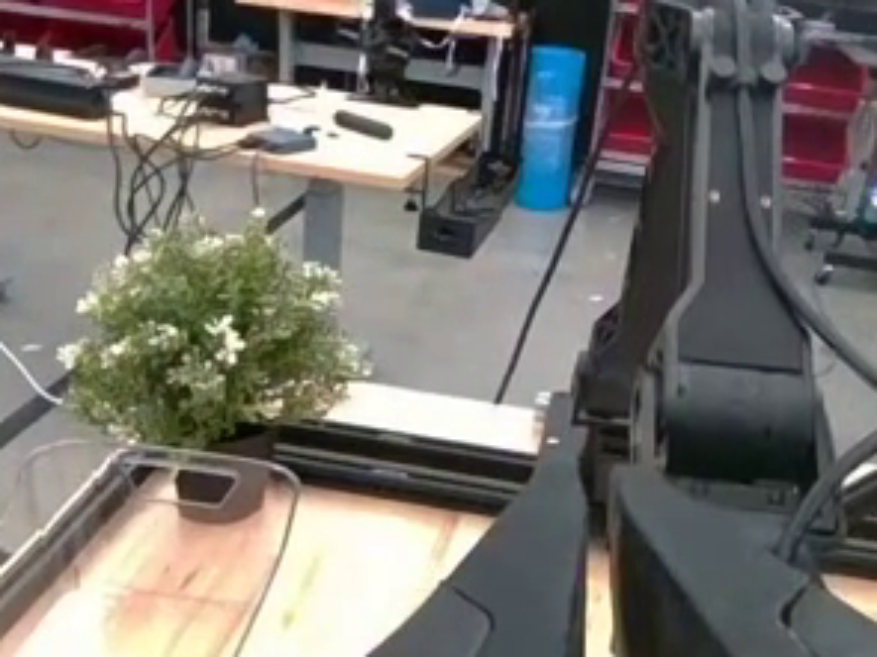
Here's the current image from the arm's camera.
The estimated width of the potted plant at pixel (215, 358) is 0.16m.
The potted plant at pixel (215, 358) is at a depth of 0.62m.
